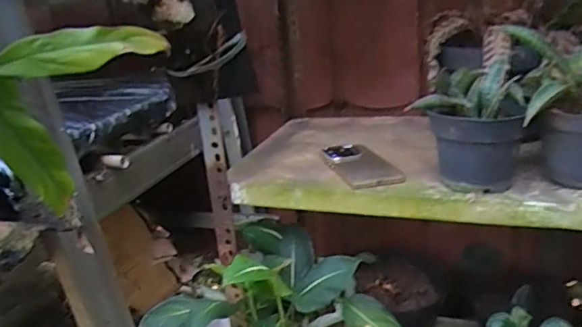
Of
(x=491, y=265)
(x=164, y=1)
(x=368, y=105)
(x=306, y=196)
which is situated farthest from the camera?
(x=368, y=105)

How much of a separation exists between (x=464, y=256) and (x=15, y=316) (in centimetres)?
125.3

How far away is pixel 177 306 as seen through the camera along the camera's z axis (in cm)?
71.2

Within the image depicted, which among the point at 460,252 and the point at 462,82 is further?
the point at 460,252

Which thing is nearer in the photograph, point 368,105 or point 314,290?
point 314,290

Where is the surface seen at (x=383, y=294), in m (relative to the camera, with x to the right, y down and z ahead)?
(0.194, 0.275, 1.021)

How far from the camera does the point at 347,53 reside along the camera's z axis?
44.14 inches

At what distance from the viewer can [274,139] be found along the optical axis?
0.904 meters

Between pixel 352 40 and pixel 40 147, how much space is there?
0.801 metres

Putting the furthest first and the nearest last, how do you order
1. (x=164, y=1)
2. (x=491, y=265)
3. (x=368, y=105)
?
(x=368, y=105) → (x=491, y=265) → (x=164, y=1)

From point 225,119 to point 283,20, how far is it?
0.267 meters

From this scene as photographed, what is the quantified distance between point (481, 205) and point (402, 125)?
0.353 m

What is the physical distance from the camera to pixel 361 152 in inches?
30.01

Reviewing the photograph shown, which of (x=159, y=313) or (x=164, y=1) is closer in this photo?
(x=164, y=1)

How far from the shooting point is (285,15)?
0.990 m

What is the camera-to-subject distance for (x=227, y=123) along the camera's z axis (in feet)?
3.688

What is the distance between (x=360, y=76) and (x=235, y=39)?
0.613m

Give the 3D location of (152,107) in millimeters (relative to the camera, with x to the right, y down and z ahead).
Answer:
(-262, -107, 915)

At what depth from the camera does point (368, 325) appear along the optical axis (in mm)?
724

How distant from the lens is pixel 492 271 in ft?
3.311

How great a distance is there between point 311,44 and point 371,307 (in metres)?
0.577

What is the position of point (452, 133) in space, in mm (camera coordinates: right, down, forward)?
(194, -36, 583)

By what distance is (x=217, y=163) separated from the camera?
2.272ft
